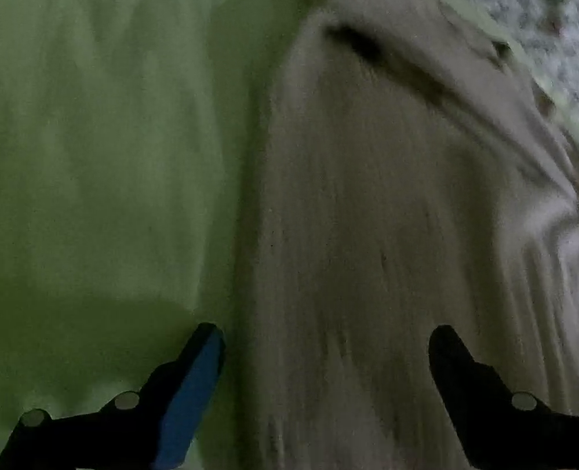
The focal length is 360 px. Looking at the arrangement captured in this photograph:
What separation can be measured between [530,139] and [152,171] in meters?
0.352

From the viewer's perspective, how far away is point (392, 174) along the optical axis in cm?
18.6

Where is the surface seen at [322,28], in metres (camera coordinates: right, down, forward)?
(0.020, -0.144, 0.218)

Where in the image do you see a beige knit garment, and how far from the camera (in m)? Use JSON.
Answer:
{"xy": [391, 217], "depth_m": 0.171}

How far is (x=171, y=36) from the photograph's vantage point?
17.0 cm

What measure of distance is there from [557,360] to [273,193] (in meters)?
0.216

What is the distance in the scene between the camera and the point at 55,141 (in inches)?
4.67

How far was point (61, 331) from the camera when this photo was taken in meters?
0.095

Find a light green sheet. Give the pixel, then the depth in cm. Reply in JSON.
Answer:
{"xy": [61, 148], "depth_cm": 11.9}

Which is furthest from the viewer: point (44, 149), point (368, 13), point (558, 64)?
point (558, 64)

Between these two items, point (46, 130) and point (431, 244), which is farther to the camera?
point (431, 244)

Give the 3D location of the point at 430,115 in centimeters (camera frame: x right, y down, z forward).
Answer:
(10.0, -8.7, 23.2)

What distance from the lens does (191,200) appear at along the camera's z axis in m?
0.135

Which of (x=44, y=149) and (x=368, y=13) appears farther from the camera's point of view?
(x=368, y=13)

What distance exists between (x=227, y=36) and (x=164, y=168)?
0.344 feet

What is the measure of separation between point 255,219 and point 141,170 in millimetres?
50

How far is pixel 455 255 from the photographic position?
0.176 meters

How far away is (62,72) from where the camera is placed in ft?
0.429

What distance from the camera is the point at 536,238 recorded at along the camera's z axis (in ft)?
0.760
